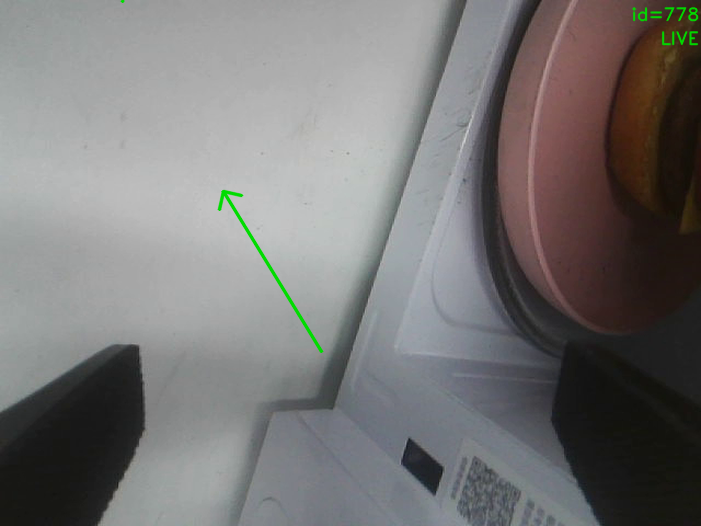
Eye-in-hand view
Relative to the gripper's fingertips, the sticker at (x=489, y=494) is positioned 4.0cm right, 5.2cm down and 1.9cm forward.
